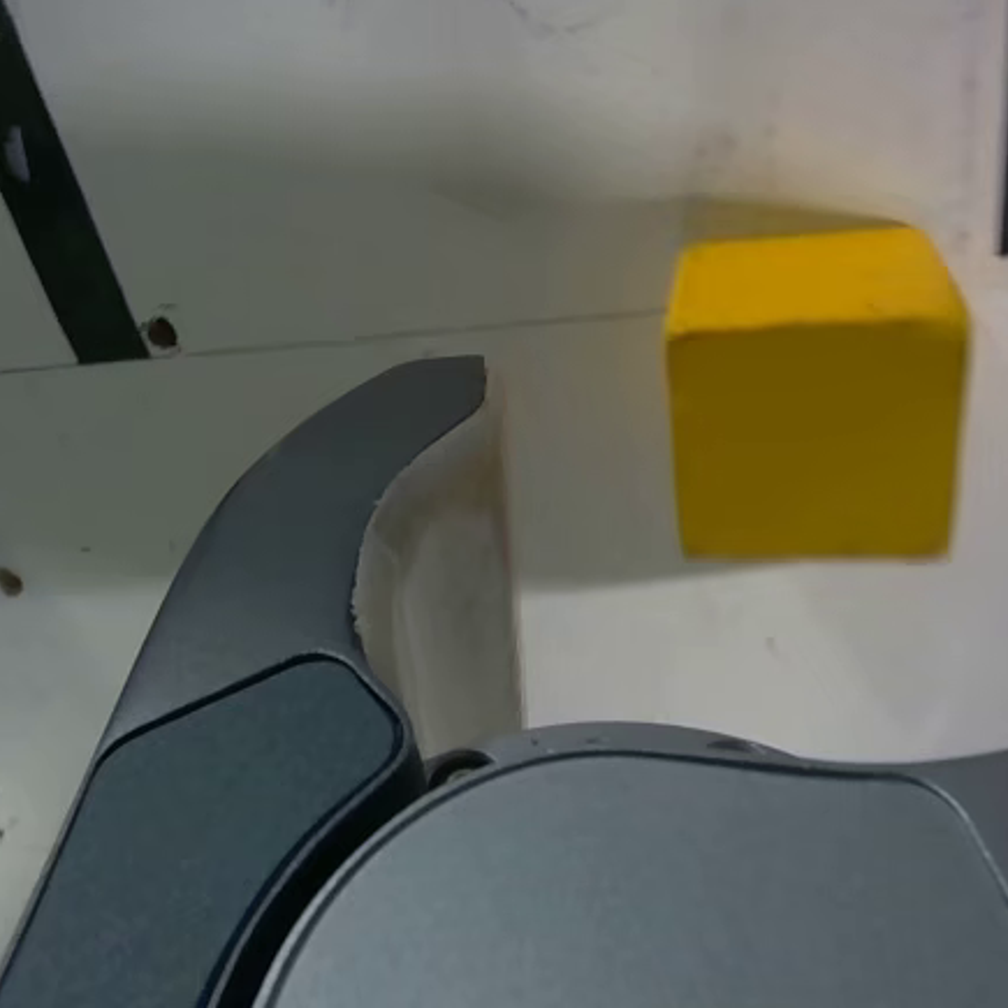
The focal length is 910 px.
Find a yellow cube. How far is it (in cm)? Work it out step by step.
Location: (814, 346)
Opposite edges: (671, 395), (963, 390)
Apparent span = √((963 - 671)² + (395 - 390)²) = 292 px
Actual span ≈ 3.6 cm
Depth = focal length × actual span / apparent span = 910 × 3.6 / 292 = 11.2 cm
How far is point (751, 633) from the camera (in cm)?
19.7
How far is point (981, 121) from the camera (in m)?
0.138
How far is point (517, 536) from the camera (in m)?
0.200
